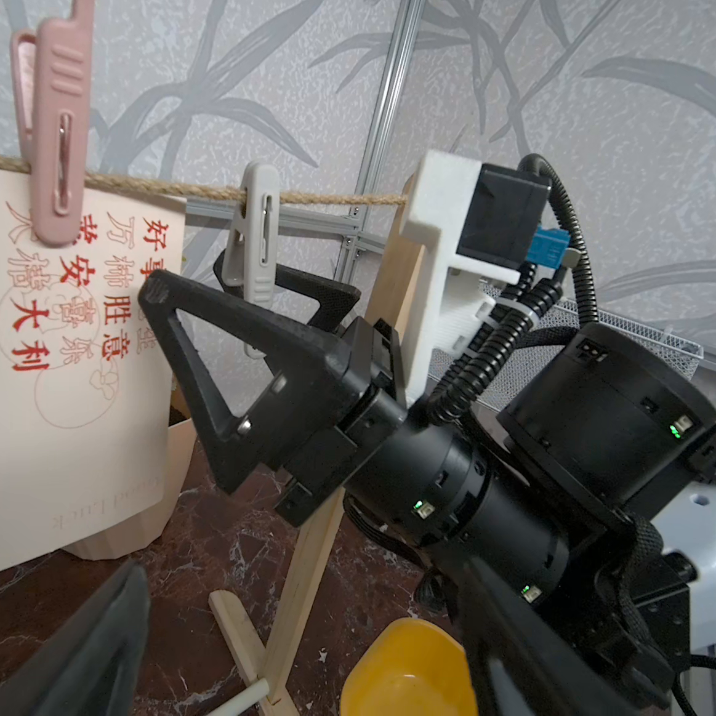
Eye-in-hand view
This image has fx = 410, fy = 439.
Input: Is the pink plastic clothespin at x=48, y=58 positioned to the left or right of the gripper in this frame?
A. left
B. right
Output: A.
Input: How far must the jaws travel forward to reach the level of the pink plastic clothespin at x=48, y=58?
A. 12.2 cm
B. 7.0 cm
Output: B.
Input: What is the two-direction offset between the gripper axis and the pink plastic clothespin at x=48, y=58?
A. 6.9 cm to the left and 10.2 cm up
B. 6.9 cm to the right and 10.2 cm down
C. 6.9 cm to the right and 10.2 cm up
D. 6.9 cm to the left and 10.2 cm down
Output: A.
